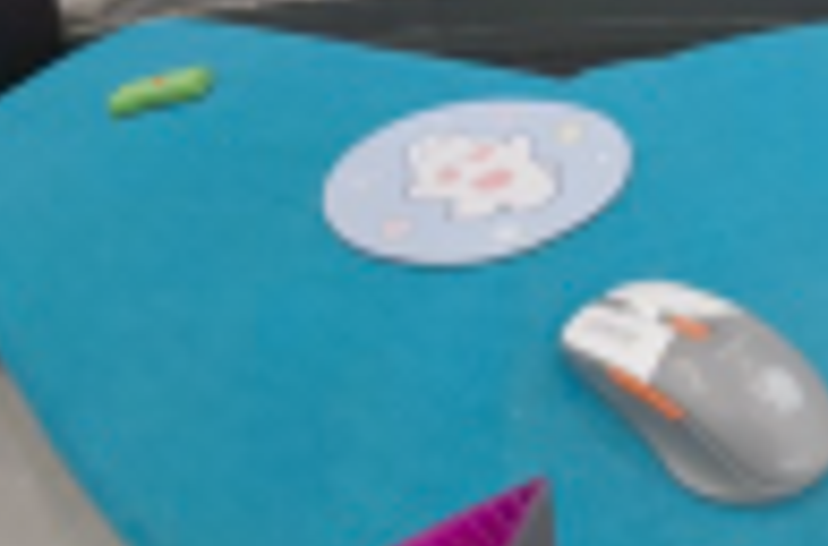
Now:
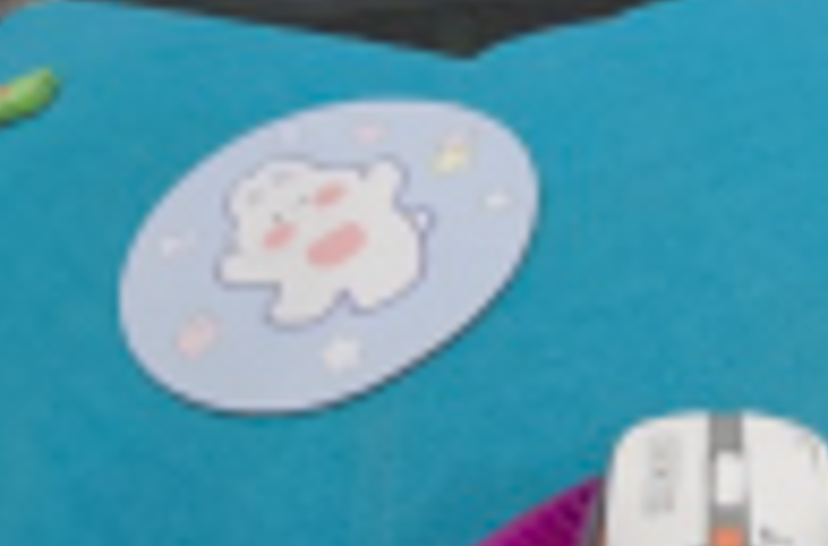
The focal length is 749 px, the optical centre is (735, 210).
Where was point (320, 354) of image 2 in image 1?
[491, 234]
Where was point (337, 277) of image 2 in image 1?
[496, 196]
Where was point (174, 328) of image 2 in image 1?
[378, 223]
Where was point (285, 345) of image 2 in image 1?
[465, 230]
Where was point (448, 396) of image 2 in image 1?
[580, 255]
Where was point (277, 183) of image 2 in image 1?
[441, 145]
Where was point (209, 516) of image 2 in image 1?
[415, 319]
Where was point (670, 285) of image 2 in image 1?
[718, 205]
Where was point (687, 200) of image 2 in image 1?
[728, 163]
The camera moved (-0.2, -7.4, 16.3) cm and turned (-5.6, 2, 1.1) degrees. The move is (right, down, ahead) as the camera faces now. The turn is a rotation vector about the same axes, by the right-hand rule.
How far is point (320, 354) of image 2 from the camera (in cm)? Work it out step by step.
Same point in image 1: (491, 234)
Lens distortion: too large to triangulate
Depth by eye ≈ 23.2 cm
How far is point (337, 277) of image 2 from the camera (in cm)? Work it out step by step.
Same point in image 1: (496, 196)
Lens distortion: too large to triangulate
Depth by eye ≈ 26.3 cm
